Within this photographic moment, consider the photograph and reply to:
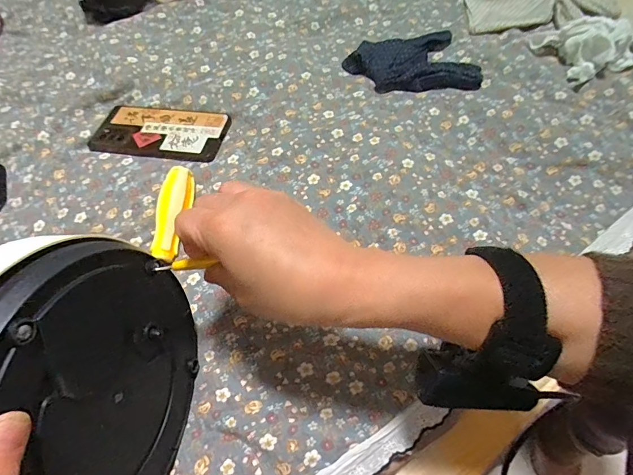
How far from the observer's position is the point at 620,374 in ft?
0.619

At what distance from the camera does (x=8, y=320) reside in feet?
0.576

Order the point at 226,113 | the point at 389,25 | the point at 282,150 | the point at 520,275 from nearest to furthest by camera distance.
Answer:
the point at 520,275, the point at 282,150, the point at 226,113, the point at 389,25

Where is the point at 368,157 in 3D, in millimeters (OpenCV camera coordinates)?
(56, -86, 408)

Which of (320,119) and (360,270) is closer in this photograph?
(360,270)

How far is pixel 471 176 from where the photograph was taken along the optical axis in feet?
1.340

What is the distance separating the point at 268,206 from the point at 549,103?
1.273ft

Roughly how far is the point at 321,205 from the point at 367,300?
0.195 m

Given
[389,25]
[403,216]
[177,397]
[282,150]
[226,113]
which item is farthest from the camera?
[389,25]

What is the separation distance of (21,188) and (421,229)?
459 mm

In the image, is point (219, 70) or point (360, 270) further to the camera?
point (219, 70)

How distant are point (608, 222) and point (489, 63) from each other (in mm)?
234

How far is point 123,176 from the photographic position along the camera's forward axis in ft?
1.425

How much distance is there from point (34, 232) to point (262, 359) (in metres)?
0.288

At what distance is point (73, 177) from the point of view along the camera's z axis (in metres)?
0.438

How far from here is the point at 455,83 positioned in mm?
465

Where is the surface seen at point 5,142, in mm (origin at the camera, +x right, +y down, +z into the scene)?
(-389, -119, 476)

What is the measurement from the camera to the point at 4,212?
429mm

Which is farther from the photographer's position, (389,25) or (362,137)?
(389,25)

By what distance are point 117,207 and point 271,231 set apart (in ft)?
0.898

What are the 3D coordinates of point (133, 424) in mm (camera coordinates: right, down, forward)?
(-126, 129, 262)

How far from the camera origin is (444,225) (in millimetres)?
374

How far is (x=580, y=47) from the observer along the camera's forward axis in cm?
43.8
